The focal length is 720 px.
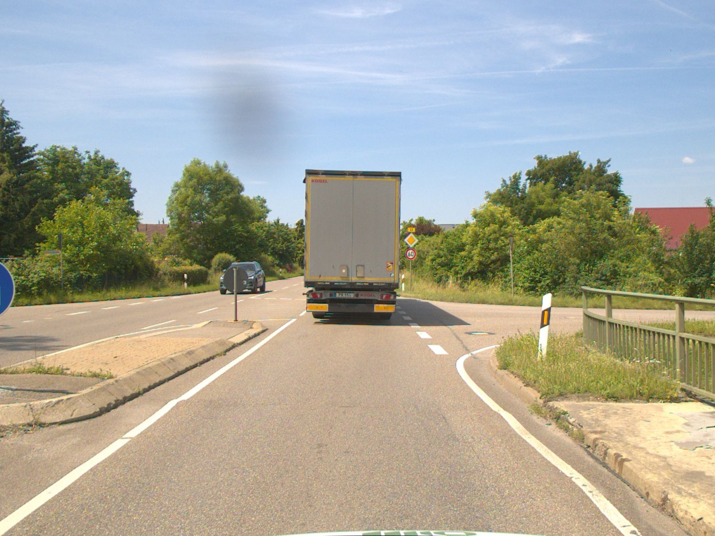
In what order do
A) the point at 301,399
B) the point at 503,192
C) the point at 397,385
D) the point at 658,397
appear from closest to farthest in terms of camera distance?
1. the point at 658,397
2. the point at 301,399
3. the point at 397,385
4. the point at 503,192

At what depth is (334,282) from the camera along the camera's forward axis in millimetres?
18764

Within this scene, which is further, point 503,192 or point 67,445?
point 503,192

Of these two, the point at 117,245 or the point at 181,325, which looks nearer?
the point at 181,325

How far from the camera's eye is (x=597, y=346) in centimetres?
970

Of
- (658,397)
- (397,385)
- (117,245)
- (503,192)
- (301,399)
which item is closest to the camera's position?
(658,397)

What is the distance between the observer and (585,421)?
646cm

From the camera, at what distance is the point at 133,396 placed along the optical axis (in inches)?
322

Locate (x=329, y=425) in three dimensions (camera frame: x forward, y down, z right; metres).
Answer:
(6.97, 1.45, -0.27)

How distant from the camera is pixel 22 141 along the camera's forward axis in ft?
208

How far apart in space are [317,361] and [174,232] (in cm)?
6154

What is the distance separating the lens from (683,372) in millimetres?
7533

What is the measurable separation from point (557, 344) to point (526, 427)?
4727 mm

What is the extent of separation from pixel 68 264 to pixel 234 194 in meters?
34.8

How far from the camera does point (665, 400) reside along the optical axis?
7244 millimetres

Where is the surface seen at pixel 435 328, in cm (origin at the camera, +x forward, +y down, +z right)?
(1868, 150, 202)

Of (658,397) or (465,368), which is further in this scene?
(465,368)

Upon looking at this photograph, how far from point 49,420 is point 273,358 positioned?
5647mm

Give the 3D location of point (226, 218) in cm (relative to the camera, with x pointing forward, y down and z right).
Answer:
(6902, -447, -1247)

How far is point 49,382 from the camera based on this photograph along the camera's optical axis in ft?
25.5

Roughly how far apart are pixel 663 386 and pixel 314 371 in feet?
16.2

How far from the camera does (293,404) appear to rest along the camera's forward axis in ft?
26.3

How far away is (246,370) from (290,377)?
3.31 feet
